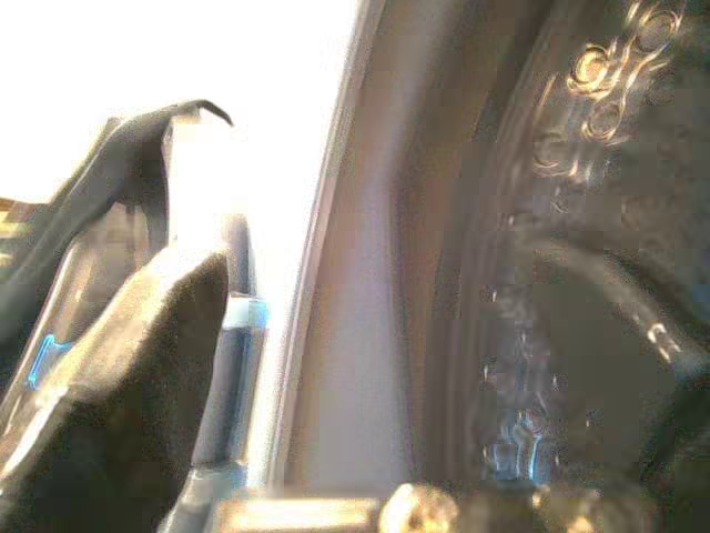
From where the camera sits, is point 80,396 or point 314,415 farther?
point 314,415

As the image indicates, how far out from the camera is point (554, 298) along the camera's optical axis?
0.087 m

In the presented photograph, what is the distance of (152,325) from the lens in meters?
0.063

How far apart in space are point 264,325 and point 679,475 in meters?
0.195

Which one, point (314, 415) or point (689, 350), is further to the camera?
point (314, 415)

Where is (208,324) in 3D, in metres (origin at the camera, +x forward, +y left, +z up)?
(0.082, 0.027, -0.011)

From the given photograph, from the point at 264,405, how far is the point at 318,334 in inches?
1.75

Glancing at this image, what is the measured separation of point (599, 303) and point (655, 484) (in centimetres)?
2.7

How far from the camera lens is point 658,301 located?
6.9cm

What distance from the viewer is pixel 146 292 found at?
0.224ft

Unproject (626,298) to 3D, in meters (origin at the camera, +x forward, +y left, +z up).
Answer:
(0.071, -0.043, -0.006)

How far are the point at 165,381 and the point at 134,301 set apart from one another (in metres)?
0.013

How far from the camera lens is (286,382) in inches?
8.79

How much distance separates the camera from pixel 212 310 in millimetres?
84

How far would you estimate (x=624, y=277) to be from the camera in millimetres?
73

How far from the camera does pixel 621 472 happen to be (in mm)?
66

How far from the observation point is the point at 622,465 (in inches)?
2.67

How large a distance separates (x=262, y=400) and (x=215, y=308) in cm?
15.4

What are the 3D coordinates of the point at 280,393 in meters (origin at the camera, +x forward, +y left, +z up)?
(0.223, 0.037, -0.065)

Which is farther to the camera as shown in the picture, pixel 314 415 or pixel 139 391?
pixel 314 415

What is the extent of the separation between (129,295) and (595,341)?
77 millimetres
